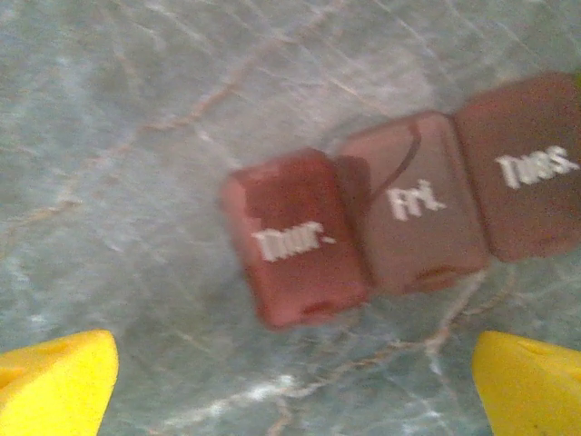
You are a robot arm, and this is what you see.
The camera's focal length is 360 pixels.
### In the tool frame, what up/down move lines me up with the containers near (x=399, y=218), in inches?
It's 1.3 inches up.

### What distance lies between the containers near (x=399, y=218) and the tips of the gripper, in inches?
Close to 1.7 inches.

